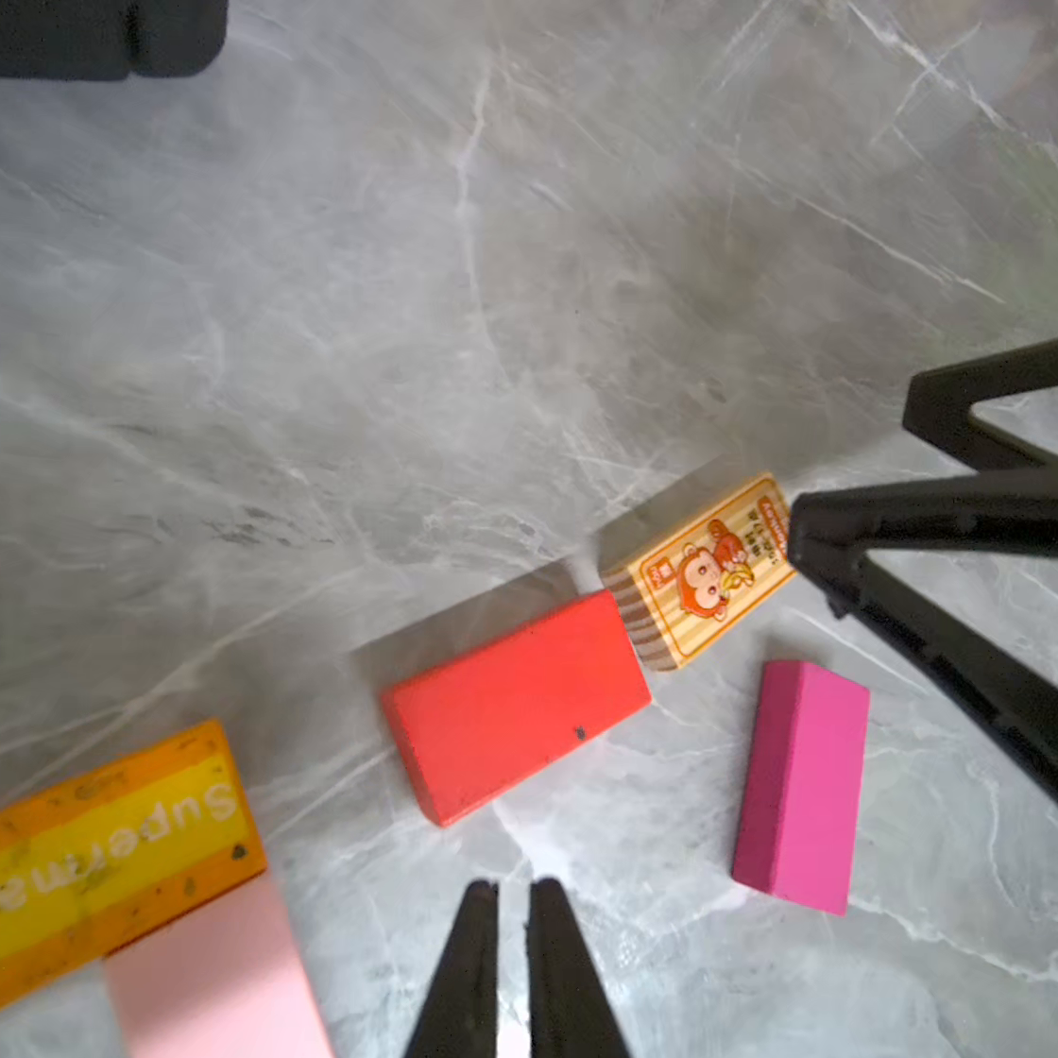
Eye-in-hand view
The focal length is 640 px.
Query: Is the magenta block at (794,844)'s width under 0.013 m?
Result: Nope
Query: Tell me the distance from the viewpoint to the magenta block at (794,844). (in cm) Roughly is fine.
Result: Somewhere near 17 cm.
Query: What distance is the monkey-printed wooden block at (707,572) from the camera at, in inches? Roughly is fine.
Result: 7 in.
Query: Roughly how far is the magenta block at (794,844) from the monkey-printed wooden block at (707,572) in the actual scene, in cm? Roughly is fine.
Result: Approximately 7 cm.
